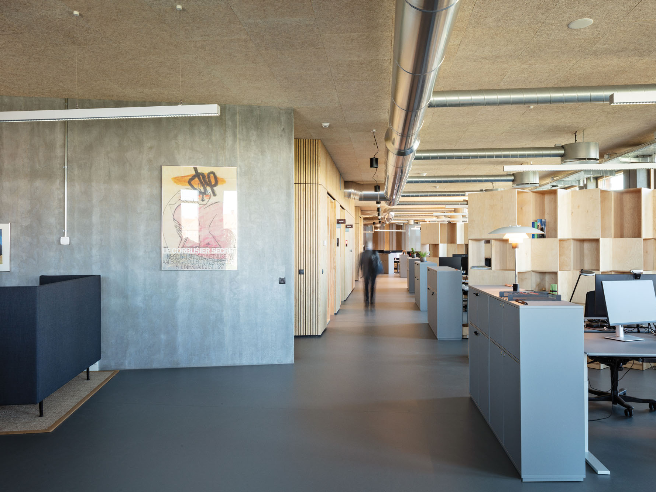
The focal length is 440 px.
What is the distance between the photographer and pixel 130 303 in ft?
19.8

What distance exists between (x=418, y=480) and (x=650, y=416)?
2765 mm

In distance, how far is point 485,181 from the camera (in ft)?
40.1

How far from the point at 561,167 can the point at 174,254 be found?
19.0ft

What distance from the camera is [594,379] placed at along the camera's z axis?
17.8 feet

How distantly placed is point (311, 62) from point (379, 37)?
2.91ft

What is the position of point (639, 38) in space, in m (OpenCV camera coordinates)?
(2.99, -2.00, 4.11)

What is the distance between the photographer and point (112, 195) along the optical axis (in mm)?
6052

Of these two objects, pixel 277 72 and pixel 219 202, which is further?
pixel 219 202

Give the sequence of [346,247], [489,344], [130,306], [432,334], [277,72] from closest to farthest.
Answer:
[489,344] → [277,72] → [130,306] → [432,334] → [346,247]

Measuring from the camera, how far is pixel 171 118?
616 cm

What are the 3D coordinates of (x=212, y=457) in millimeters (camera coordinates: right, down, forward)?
(-918, 1682, 3487)

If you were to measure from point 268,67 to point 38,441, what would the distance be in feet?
13.9

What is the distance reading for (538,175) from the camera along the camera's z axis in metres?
11.5

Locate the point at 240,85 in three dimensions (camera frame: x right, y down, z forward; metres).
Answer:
(-1.07, -1.97, 5.37)

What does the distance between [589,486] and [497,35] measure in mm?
3834

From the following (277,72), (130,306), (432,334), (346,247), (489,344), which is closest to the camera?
(489,344)

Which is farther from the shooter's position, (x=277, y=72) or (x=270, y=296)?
(x=270, y=296)

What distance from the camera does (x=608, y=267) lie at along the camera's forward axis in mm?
6615

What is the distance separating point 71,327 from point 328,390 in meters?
3.04

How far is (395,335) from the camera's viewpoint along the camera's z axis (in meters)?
8.26

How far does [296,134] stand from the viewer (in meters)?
7.88
